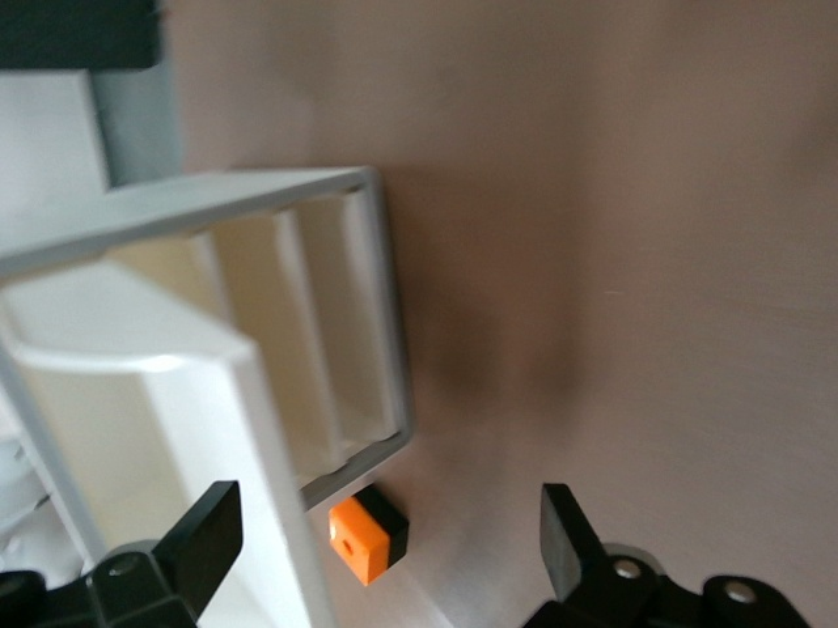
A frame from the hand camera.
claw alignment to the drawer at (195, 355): 9.5cm to the left and 3.9cm up
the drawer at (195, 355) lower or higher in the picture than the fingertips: higher
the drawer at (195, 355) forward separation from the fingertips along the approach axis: 7.4cm
